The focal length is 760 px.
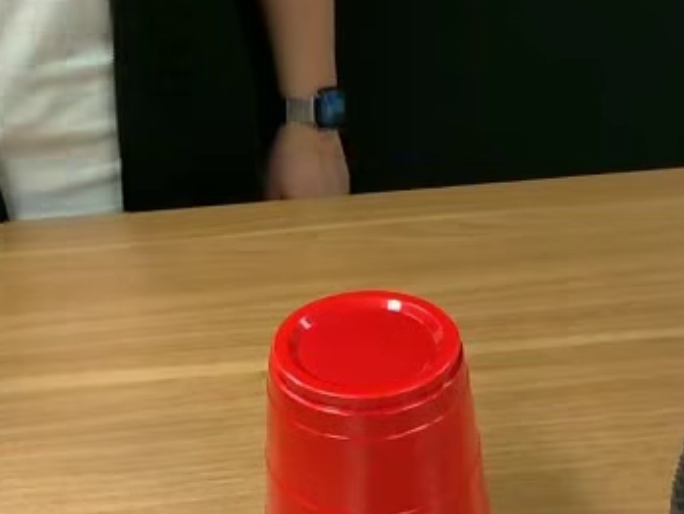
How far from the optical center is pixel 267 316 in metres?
0.483

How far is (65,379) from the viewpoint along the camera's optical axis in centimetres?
43.9

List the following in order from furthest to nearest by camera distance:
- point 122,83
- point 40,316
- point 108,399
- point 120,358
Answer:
point 122,83, point 40,316, point 120,358, point 108,399

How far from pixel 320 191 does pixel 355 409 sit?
477mm

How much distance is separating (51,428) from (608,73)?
0.758 m

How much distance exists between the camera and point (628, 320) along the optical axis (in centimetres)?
45.2

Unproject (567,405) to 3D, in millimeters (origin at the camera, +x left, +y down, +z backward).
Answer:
(-112, 73, -391)

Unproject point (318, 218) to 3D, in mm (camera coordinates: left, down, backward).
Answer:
(19, -31, -607)

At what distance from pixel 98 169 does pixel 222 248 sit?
0.559ft

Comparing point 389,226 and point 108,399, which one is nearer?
point 108,399

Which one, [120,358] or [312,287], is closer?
[120,358]

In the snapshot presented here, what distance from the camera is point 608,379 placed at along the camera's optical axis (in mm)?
407

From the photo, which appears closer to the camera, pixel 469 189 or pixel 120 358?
pixel 120 358

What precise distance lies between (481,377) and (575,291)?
0.108 meters

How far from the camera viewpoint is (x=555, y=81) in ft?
2.961

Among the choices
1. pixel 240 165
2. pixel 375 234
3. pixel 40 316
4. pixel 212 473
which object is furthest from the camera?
pixel 240 165

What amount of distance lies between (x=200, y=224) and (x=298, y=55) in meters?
0.171

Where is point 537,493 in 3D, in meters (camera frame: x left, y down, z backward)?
(-0.085, 0.102, -0.342)

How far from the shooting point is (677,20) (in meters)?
0.890

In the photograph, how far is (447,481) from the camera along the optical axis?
0.229 m

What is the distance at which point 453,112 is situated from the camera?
90.3 cm

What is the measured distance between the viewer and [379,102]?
2.894 ft

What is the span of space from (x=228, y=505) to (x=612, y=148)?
76.6 cm
